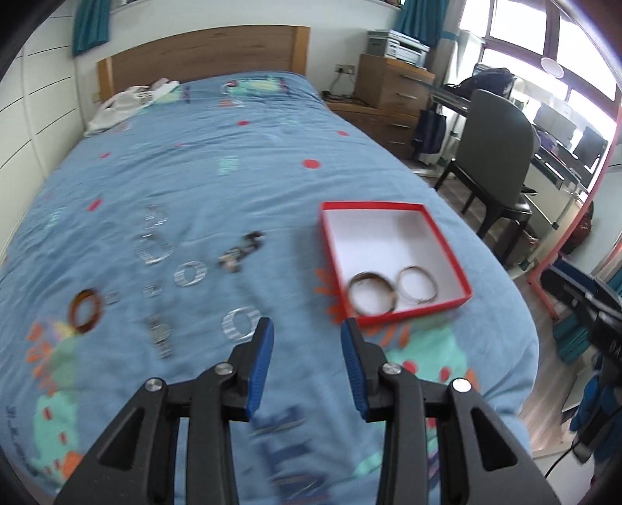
Prompt: Can you tell how far the spot at pixel (312,256) is from the camera? Answer in inches. No need to be exact. Leave out the unit.
Response: 14

Prompt: what depth is the blue patterned bedspread seen at (241,175) at
Answer in inches. No need to be exact. Leave out the unit.
Response: 19

Prompt: For this image, determine the depth of the spot at pixel (320,243). Answer in inches. No need to be exact. Leave out the unit.
Response: 15

Prompt: What is the distance between the camera and the spot at pixel (425,328)? Answer in inches. No need to be exact. Leave out the unit.
Response: 12

Prompt: Is the camera more than 7 inches away from the spot at pixel (261,220)?
Response: Yes

Prompt: Could you work out the distance between the blue patterned bedspread seen at (241,175) and the spot at pixel (202,291)? Answer in inches. No need to be exact. Leave out the unit.
Response: 12

